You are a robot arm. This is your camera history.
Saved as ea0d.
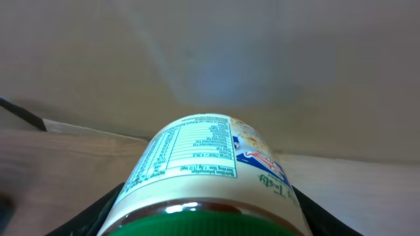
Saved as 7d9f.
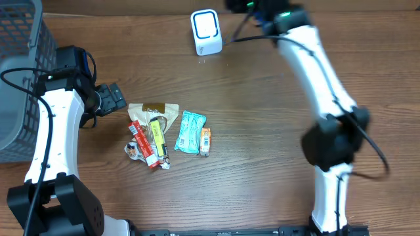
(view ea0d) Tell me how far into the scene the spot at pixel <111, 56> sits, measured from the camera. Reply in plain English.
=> I'd estimate 0.271 meters.
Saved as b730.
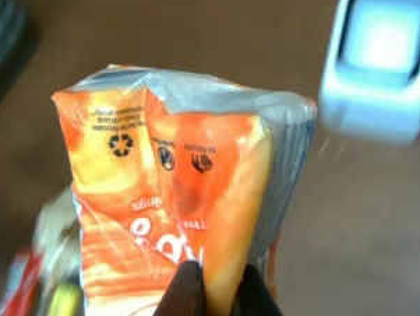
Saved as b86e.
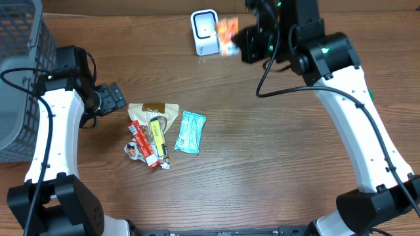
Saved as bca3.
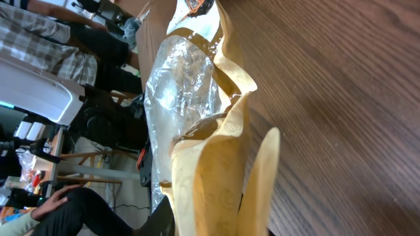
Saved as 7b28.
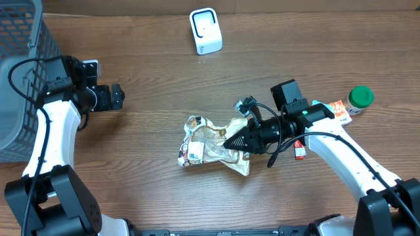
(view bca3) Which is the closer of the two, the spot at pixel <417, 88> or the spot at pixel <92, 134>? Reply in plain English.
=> The spot at pixel <417, 88> is the nearer one.
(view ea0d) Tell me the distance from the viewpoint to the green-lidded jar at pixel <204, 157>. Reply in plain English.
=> It's roughly 0.071 meters from the lens.
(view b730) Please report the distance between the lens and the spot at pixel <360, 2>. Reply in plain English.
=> Roughly 0.384 meters from the viewpoint.
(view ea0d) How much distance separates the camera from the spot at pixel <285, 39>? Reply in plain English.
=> Roughly 0.183 meters.
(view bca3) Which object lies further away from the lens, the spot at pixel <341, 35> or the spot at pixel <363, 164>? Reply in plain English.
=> The farther one is the spot at pixel <341, 35>.
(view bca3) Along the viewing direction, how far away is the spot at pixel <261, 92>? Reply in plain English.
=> Estimated at 0.290 meters.
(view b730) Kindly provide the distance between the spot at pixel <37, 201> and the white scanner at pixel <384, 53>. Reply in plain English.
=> They're about 0.417 meters apart.
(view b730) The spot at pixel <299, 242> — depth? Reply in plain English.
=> The spot at pixel <299, 242> sits about 0.421 meters away.
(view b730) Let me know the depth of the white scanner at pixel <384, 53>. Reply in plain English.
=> Roughly 0.375 meters from the viewpoint.
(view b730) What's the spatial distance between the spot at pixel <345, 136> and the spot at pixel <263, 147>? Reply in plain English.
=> roughly 0.378 meters
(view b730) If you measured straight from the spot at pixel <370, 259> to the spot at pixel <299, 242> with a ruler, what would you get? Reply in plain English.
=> It's about 0.063 meters.
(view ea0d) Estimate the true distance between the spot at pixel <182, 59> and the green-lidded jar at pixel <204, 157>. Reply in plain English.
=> ~0.187 meters
